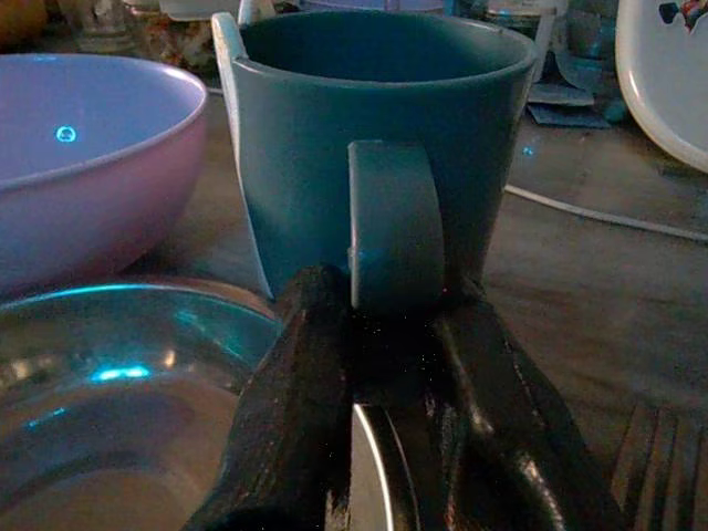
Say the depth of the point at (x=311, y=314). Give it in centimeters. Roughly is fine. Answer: 7cm.
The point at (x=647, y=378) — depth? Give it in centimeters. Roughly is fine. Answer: 15cm.
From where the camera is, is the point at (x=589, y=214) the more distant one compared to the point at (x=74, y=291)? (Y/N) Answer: Y.
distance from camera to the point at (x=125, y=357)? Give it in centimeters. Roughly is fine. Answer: 15cm.
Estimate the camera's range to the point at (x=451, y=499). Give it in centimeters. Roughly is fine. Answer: 7cm.
